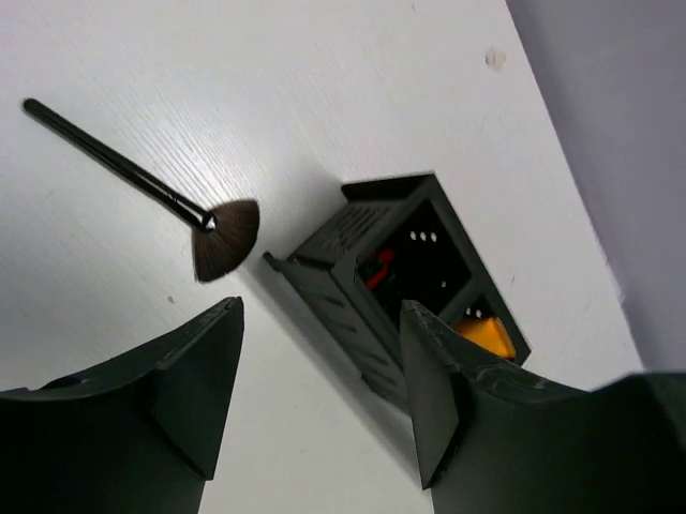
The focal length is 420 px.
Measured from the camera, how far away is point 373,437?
17.91 inches

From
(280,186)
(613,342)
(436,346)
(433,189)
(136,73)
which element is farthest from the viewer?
(613,342)

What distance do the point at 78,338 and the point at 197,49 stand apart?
244mm

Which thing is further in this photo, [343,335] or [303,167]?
[303,167]

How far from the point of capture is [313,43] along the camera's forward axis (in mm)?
381

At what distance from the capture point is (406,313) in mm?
133

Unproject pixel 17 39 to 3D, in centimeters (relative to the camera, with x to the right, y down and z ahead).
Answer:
(-21.4, -15.0, 28.1)

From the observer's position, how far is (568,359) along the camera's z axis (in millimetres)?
611

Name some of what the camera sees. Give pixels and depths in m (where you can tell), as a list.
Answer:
- tube (488, 334): 0.348 m
- black fan brush (225, 241): 0.352 m
- black organizer (364, 268)

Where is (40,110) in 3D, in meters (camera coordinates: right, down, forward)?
(-0.200, -0.102, 0.283)

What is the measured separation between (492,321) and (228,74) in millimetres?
298

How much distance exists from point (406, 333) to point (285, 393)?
29.6cm

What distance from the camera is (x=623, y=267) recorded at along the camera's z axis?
2.097ft

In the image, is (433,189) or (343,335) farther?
(343,335)

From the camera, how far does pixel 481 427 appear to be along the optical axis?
0.064m

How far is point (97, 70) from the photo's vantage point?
0.997ft

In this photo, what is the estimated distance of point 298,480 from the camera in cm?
41.6

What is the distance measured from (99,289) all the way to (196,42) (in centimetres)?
20.9
